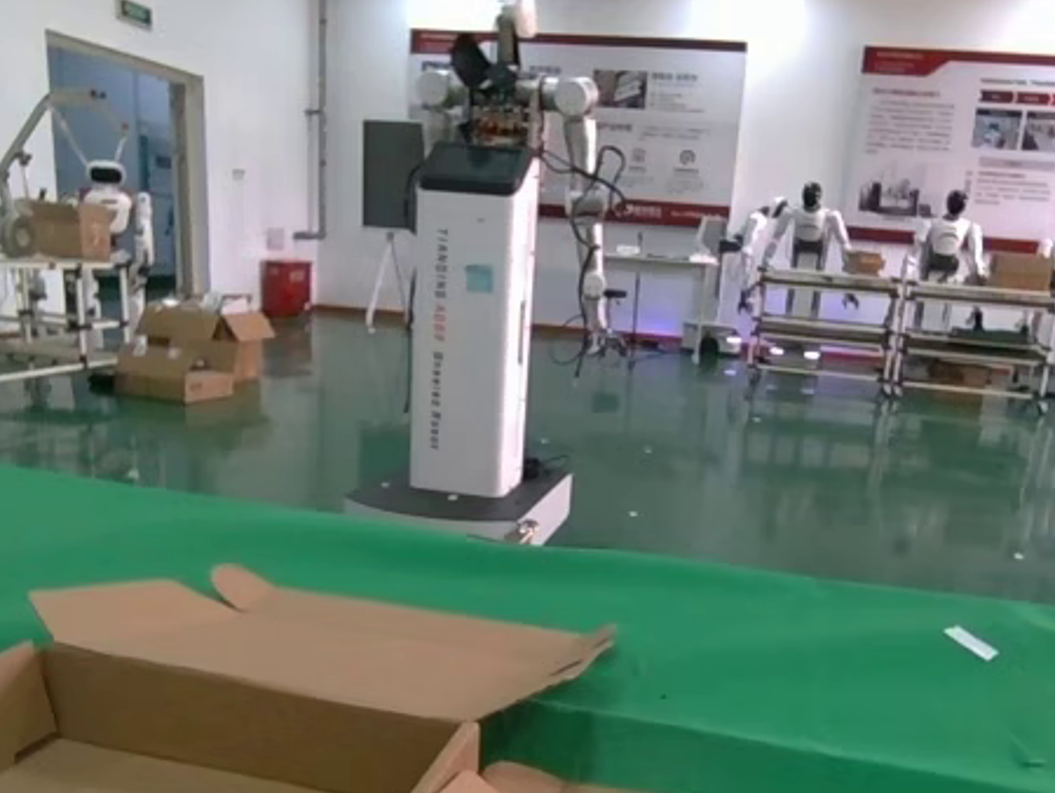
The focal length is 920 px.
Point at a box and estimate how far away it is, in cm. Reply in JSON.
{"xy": [1016, 270], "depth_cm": 562.3}
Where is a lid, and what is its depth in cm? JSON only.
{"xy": [343, 651], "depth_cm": 57.4}
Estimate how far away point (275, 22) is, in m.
6.26
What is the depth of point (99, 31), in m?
5.15
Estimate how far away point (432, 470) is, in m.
2.63
